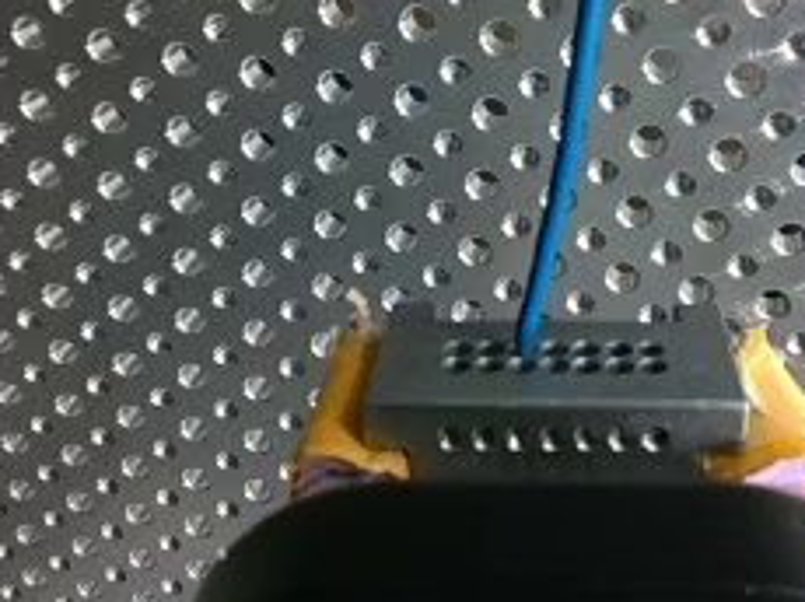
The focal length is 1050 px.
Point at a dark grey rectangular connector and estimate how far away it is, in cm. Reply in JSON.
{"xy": [610, 407], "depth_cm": 11.2}
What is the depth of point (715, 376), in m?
0.12
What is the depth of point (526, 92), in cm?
26.1
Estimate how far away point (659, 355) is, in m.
0.12
